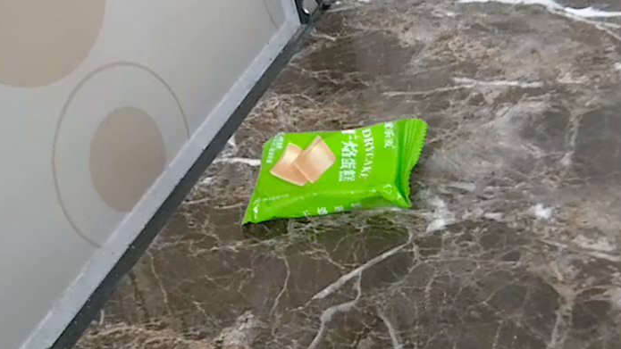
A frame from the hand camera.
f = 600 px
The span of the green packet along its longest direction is 3.0 inches.
